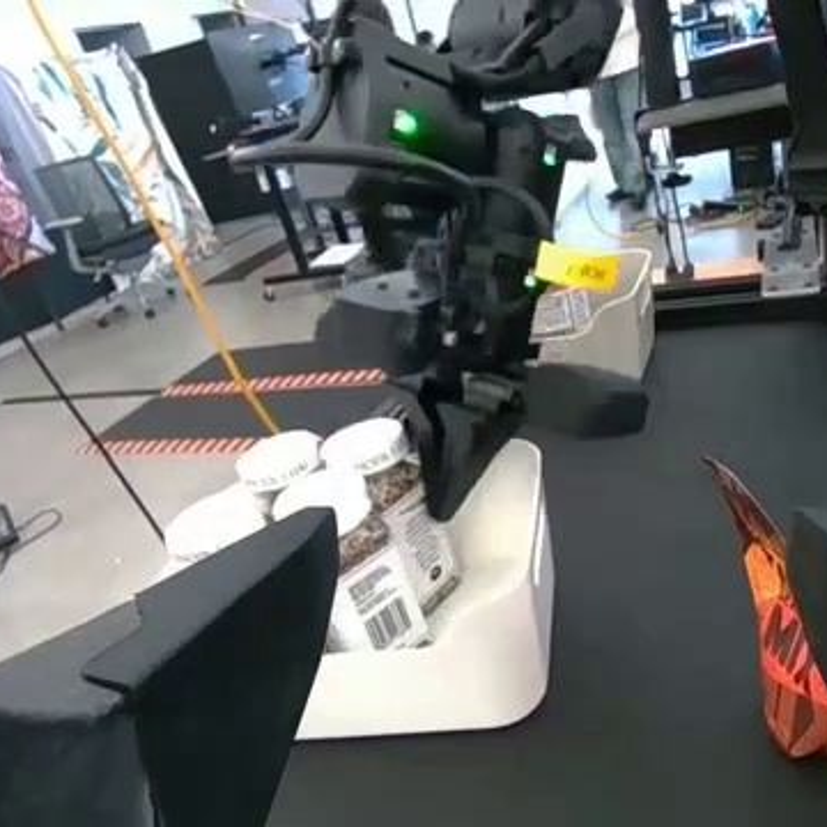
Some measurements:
- From the gripper's fingertips, is the white lid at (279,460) farther than 0.4 m away in a straight line? True or false?
- false
- To put the red-orange sachet where the white lid is, should it go right or left in the photo?
- left
- Judging by the image, which way, down or up, should the red-orange sachet go to reach the white lid?
- up
- Can you tell me whether moving the gripper 0.2 m forward would bring its fingertips beyond the red-orange sachet? True or false?
- true
